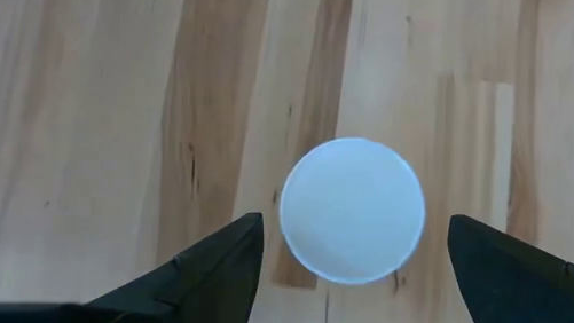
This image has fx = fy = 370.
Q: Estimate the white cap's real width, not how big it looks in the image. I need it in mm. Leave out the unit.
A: 44
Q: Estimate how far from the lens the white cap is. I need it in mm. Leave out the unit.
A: 113
